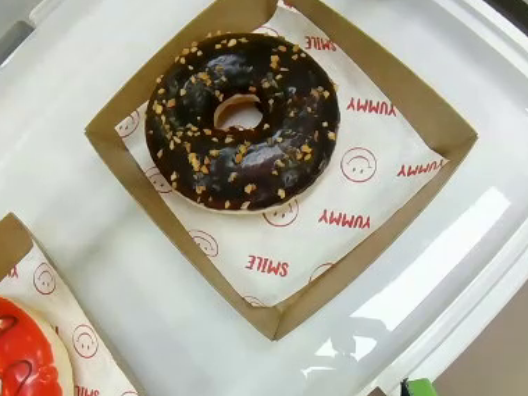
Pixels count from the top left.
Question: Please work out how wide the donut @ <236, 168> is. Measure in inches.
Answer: Approx. 3.6 inches

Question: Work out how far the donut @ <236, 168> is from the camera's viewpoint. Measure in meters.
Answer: Approx. 0.217 meters

